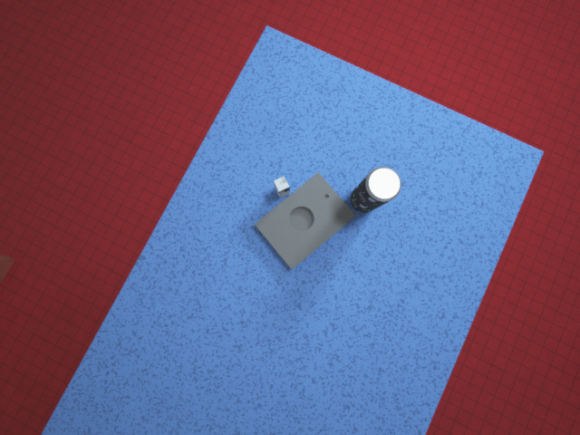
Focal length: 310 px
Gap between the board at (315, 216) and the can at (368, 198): 0.9 cm
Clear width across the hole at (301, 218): 4.5 cm
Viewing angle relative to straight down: 7°
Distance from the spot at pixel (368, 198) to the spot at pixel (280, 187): 14.9 cm
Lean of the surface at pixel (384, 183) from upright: 90°
